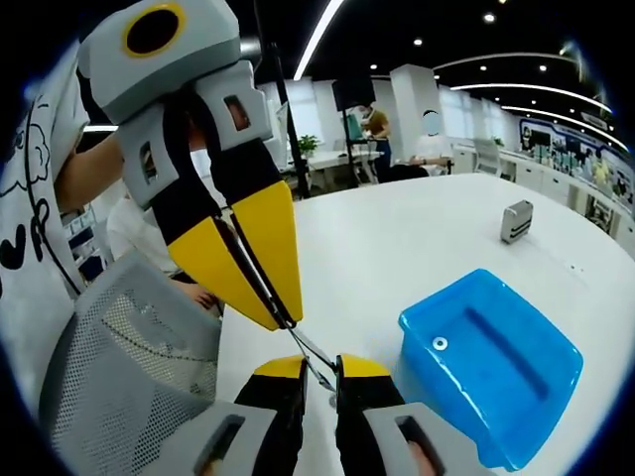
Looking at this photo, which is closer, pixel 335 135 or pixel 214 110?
pixel 214 110

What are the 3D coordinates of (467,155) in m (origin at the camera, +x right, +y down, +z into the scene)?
(1.985, -1.312, 2.082)

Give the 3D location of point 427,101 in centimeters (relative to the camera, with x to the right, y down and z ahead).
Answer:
(197.5, -279.1, 275.3)

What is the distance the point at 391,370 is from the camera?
16.5 cm

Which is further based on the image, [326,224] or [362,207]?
[362,207]

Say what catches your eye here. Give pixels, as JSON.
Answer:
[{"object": "small metal block", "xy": [516, 220]}]

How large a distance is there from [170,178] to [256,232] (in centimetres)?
4.2

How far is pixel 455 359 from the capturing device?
0.494 feet

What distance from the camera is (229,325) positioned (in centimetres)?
24.8

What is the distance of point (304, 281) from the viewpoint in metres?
0.310

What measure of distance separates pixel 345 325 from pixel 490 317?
168 millimetres

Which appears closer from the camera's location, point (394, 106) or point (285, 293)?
point (285, 293)

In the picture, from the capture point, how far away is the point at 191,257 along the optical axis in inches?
2.42

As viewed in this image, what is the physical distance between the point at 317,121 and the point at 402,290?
4324mm

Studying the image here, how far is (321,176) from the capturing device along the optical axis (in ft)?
8.014

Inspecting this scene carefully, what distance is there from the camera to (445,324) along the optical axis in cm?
18.7

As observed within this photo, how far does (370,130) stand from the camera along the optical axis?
6.759ft

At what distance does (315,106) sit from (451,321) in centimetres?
451.5
